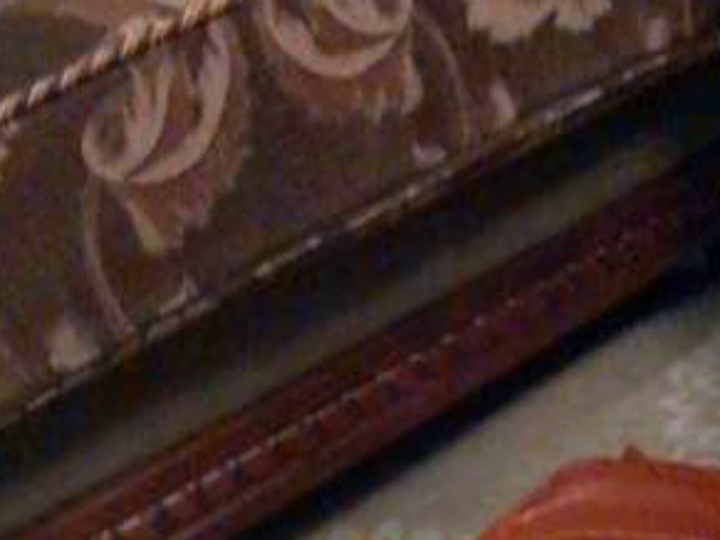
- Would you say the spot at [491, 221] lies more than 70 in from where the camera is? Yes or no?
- no
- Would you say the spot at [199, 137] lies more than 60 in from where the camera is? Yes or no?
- no
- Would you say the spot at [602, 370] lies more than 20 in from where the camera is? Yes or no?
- yes
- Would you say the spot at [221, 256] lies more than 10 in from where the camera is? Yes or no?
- yes
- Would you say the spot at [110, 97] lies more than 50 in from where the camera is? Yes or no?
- no
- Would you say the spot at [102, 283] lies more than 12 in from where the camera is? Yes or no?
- yes
